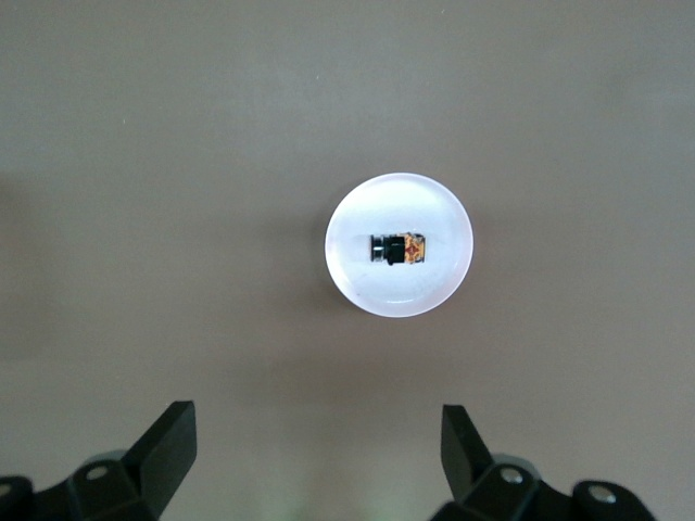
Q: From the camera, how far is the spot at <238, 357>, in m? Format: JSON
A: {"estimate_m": 0.581}
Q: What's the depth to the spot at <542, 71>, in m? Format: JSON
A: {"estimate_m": 0.490}
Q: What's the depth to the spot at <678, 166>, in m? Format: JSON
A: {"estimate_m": 0.516}
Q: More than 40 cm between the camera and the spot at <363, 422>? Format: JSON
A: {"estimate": true}
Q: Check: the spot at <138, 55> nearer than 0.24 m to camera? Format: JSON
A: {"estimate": false}
